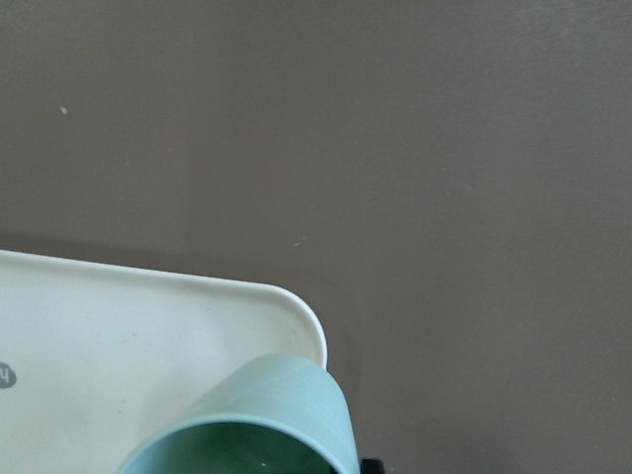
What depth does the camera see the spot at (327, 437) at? 15.6 cm.
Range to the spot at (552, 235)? 22.0 cm.
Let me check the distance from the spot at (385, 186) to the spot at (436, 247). 4.0 cm.
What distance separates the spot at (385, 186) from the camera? 23.4 cm.
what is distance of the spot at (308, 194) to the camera 24.2 cm.
